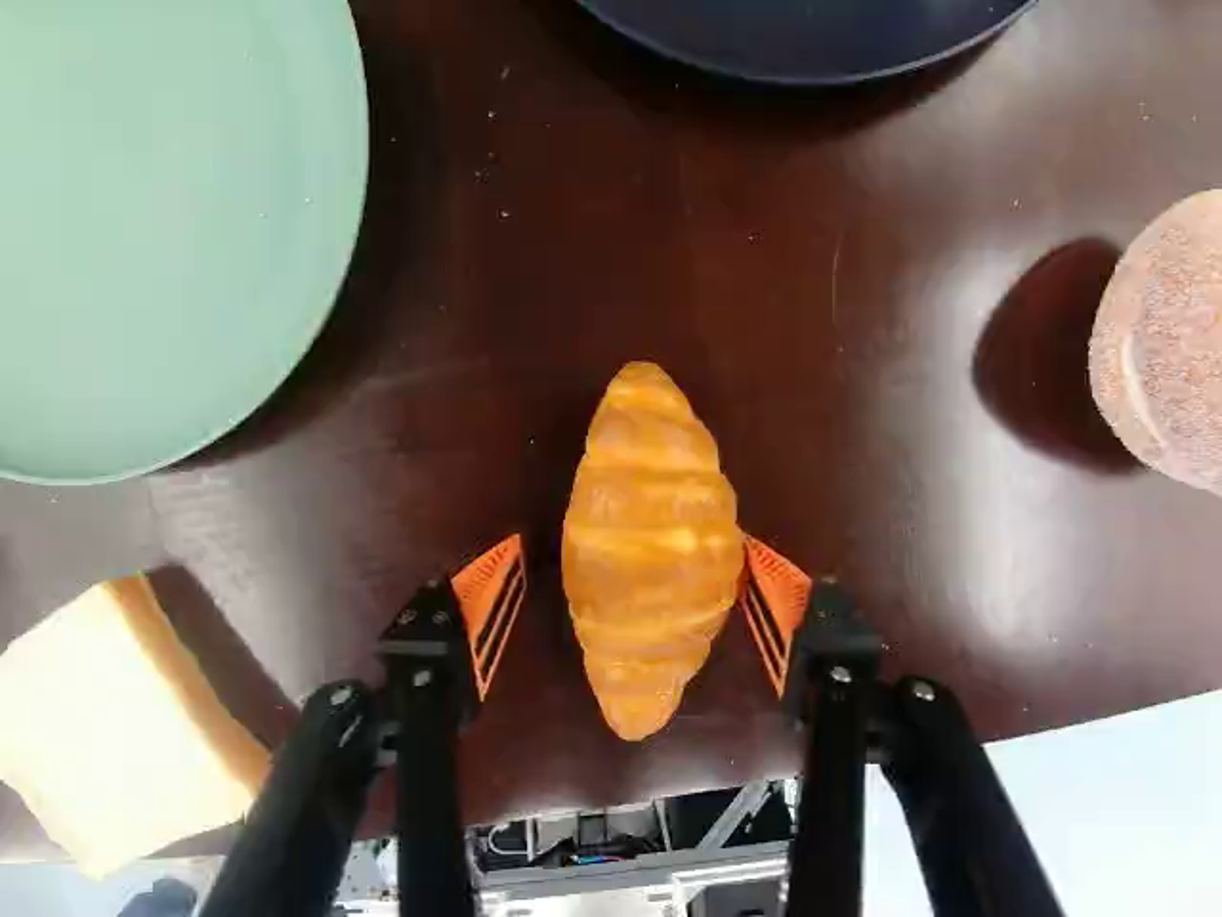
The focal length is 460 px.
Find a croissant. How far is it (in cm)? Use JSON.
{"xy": [652, 549], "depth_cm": 14.8}
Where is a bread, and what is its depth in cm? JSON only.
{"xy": [125, 753], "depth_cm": 18.2}
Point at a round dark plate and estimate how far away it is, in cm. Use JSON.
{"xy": [795, 42], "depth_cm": 15.7}
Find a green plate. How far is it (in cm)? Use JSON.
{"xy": [184, 148], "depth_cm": 15.8}
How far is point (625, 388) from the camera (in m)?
0.16
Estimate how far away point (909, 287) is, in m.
0.18
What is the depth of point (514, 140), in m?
0.17
